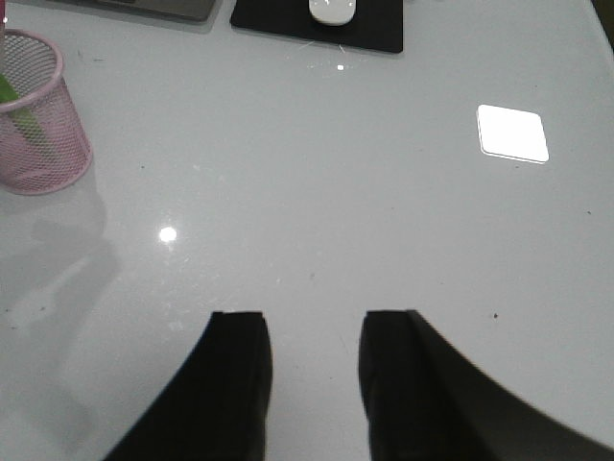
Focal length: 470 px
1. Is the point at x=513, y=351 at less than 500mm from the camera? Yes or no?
yes
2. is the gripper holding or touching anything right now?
No, the jaws are open with nothing between them.
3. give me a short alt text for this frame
Wrist-camera view of open dark gripper fingers over a mostly clear pale tabletop, with a mesh cup at left and a mouse on a pad at the top.
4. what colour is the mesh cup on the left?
The mesh cup is pink.
